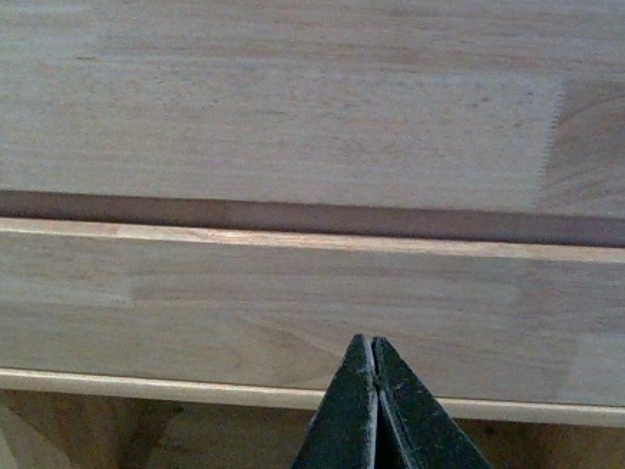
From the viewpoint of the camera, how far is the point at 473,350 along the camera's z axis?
0.39 metres

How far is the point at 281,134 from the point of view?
31.7cm

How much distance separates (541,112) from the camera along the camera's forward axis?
0.30m

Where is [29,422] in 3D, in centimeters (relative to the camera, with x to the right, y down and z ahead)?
(-25.4, 16.8, 51.0)

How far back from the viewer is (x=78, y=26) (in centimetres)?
29.0

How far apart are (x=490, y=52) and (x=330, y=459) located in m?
0.26

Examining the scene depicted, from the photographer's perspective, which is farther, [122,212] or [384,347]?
[122,212]

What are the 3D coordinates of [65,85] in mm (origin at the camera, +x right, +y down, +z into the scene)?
(-133, -80, 308)

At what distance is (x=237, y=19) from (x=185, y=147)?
78mm

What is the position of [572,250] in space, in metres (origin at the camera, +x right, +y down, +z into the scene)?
(0.162, 0.010, 0.353)

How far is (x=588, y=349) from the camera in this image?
1.270 feet

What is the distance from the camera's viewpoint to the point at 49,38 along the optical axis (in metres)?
0.29

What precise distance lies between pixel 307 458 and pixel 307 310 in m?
0.31

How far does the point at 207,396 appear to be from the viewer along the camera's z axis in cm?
42.6

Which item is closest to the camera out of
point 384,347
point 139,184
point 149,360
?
point 384,347

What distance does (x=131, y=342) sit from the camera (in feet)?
1.33

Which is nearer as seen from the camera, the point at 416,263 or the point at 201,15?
the point at 201,15

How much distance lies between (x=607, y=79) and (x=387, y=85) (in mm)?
111

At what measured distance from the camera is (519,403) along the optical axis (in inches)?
16.54

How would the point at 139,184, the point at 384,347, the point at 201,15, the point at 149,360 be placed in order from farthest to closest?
the point at 149,360, the point at 139,184, the point at 201,15, the point at 384,347

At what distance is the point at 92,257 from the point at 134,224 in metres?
0.04

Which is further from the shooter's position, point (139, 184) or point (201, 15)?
point (139, 184)

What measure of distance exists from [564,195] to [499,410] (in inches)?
7.06
